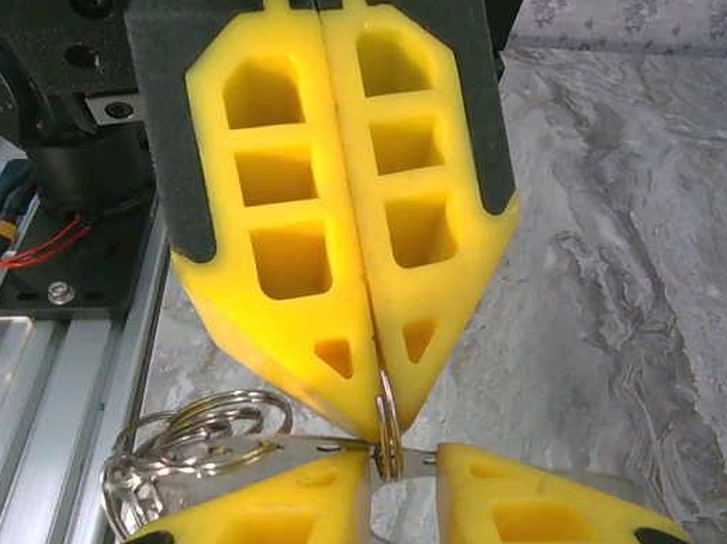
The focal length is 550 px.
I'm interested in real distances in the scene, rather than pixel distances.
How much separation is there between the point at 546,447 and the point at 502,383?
0.137 ft

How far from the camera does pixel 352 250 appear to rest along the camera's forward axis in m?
0.077

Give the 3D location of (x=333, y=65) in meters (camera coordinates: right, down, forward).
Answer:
(-0.004, -0.029, 0.078)

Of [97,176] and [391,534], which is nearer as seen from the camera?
[391,534]

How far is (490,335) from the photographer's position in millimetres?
329

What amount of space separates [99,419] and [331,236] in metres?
0.254

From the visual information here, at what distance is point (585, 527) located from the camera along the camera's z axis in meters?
0.063

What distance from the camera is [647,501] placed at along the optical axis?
26.5 cm

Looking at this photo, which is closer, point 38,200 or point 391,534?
point 391,534

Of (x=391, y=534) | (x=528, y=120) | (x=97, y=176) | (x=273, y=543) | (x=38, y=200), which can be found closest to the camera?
(x=273, y=543)

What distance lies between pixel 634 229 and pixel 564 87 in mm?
211

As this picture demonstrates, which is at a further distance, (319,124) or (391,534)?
(391,534)

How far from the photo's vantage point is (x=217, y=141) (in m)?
0.075

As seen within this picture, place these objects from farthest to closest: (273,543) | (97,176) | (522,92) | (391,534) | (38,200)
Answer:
(522,92)
(38,200)
(97,176)
(391,534)
(273,543)

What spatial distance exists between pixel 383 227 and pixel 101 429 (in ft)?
0.834

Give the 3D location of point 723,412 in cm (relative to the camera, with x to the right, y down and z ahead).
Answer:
(20.7, 8.1, 30.2)

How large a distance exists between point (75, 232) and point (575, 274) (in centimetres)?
32.4

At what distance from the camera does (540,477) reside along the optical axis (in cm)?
7.5

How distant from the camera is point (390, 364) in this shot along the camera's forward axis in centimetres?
7.8

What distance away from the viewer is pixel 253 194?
8.2 cm

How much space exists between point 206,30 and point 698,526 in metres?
0.305

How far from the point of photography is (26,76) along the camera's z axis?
0.273 m

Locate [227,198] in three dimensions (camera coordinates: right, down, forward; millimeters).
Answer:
(-18, -10, 75)
